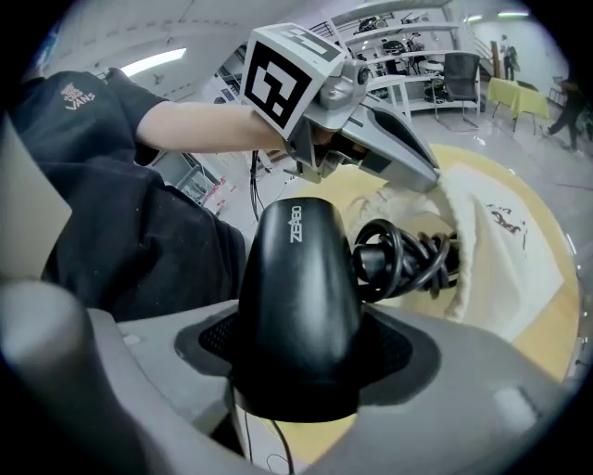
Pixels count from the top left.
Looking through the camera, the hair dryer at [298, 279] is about 0.093 m away.
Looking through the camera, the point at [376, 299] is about 0.103 m away.
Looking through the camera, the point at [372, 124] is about 0.102 m away.
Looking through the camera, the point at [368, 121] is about 0.102 m away.
